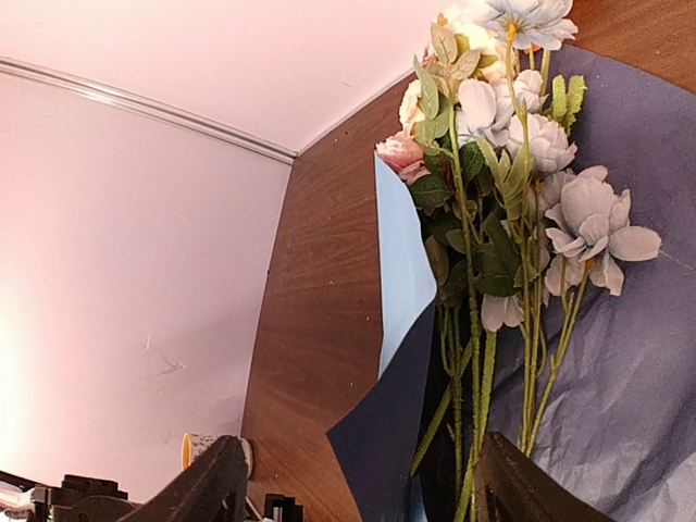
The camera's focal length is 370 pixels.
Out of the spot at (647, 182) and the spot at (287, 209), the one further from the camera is the spot at (287, 209).
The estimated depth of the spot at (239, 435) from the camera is 28.1 inches.
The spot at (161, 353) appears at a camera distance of 25.9 inches.
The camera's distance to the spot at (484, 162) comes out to 9.5 inches.
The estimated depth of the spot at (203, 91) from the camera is 25.0 inches.
